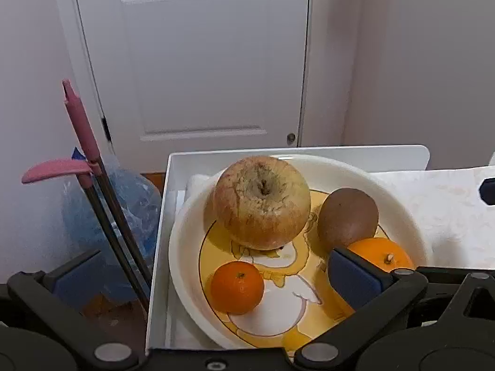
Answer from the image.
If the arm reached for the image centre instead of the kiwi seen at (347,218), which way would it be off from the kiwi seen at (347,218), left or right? left
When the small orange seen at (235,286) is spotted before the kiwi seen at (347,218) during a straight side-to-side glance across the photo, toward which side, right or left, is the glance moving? right
